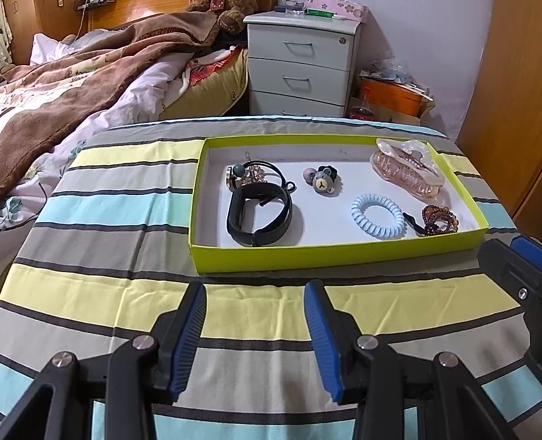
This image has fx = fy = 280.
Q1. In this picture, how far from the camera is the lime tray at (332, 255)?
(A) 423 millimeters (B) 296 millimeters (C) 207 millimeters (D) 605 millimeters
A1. (C) 207 millimeters

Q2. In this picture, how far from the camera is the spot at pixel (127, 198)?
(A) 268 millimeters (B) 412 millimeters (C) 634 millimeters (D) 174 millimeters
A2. (A) 268 millimeters

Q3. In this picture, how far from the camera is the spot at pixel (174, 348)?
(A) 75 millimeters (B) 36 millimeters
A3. (A) 75 millimeters

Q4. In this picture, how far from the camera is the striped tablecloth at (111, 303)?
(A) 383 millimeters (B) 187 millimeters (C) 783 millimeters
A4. (B) 187 millimeters

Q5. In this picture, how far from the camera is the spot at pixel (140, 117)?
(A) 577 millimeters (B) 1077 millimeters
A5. (A) 577 millimeters

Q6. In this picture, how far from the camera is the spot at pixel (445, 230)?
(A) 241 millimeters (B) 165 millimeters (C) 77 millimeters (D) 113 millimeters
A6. (A) 241 millimeters

